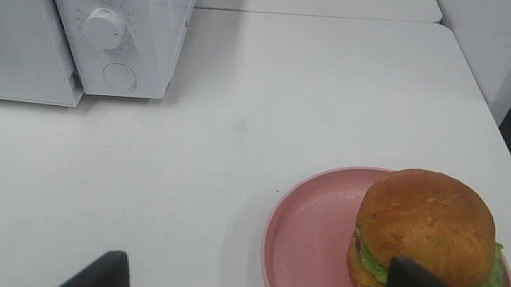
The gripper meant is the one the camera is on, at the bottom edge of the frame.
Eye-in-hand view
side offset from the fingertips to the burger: Right: 12 centimeters
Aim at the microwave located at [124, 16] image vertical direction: Up
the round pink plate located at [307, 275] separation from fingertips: 28 centimeters
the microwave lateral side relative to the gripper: Left
